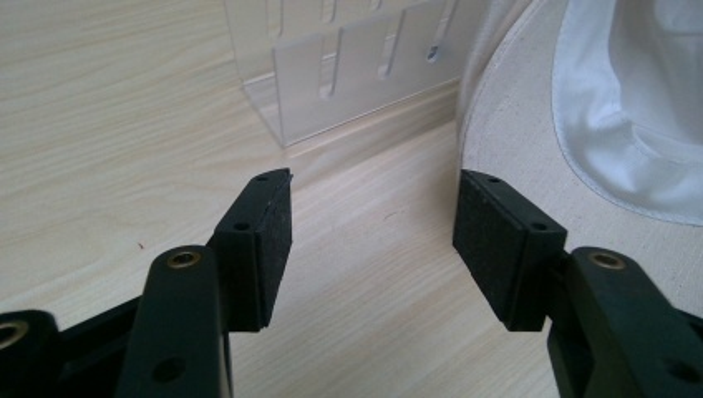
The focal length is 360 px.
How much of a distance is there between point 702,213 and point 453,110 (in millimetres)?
151

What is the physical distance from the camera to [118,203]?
0.19 metres

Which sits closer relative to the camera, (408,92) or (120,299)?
(120,299)

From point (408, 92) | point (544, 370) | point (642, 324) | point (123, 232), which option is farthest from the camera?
point (408, 92)

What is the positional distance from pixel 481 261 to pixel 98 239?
179mm

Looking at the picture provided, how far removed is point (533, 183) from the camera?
0.657 feet

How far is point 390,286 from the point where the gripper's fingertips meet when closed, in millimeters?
76

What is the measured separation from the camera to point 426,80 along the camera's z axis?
9.57 inches

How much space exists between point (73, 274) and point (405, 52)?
0.675 ft

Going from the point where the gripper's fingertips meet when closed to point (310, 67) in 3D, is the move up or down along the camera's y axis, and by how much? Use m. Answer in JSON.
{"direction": "up", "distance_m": 0.068}

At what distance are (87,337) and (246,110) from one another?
19.0 centimetres

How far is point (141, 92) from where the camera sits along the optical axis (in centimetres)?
23.5

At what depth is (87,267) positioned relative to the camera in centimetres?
16.9

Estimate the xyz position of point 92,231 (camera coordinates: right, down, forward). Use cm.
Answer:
(-13.0, 1.6, 17.9)

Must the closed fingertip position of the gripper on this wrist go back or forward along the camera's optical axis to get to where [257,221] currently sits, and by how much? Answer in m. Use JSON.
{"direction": "back", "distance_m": 0.033}

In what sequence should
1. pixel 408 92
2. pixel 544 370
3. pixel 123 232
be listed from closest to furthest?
pixel 544 370 → pixel 123 232 → pixel 408 92

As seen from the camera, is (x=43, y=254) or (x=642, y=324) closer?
(x=642, y=324)

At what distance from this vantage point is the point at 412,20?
193 millimetres

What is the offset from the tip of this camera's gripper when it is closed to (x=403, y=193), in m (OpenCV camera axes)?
(0.020, -0.005, 0.095)

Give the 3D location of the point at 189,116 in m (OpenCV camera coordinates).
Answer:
(-0.102, -0.052, 0.226)

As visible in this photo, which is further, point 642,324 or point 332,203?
point 332,203

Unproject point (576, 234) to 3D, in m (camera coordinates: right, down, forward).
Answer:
(0.123, 0.019, 0.195)

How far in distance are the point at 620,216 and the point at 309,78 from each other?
0.618 ft

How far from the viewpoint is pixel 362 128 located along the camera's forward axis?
232 mm

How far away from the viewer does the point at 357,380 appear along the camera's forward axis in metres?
0.15

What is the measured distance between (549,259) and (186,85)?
0.24 m

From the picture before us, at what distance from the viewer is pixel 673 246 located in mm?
195
